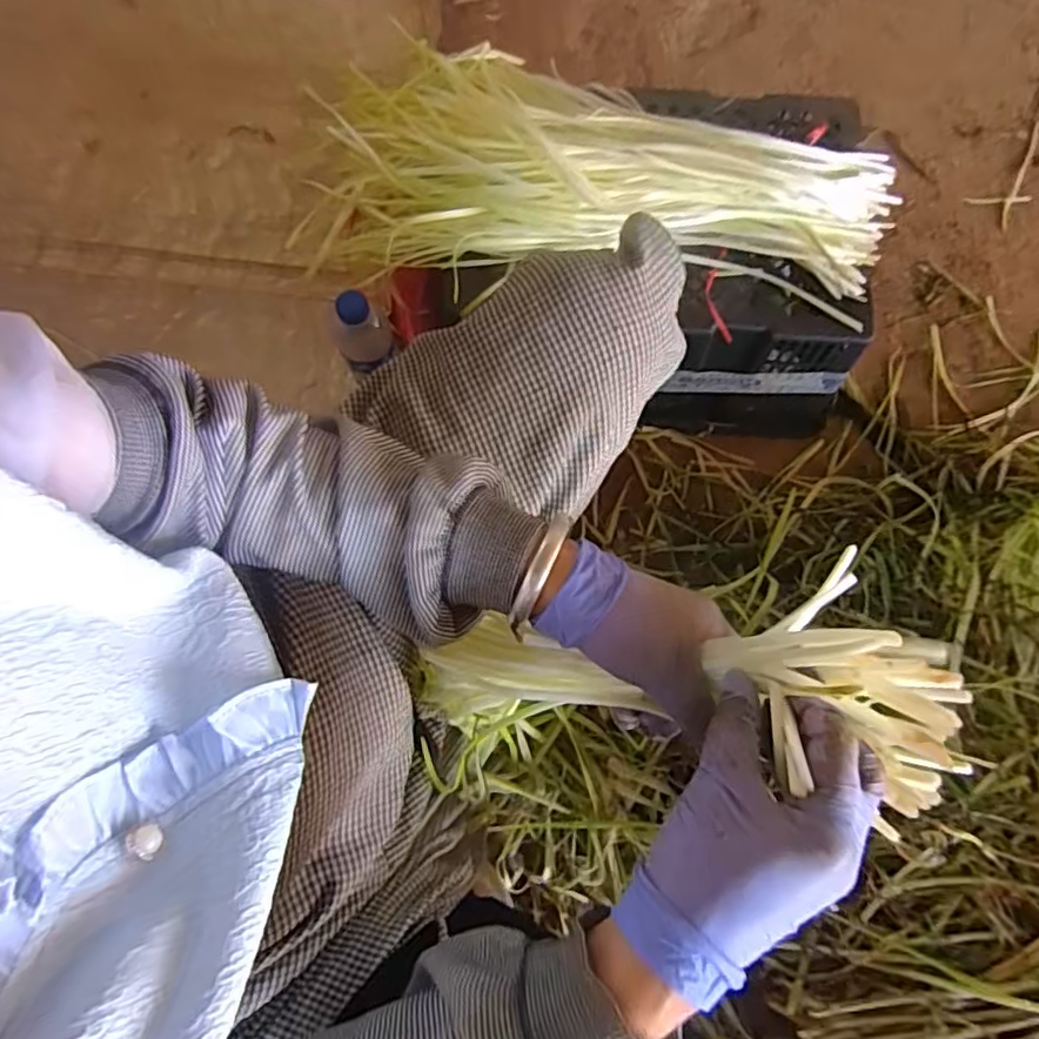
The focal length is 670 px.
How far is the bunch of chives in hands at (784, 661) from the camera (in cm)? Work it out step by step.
Edges: (422, 658), (974, 761)
Physical size ≈ 28.5 cm
Size in the image = √((974 - 422)² + (761 - 658)²) = 562 px
Depth = focal length · physical size / size in the image = 670 · 28.5 / 562 = 34.0 cm
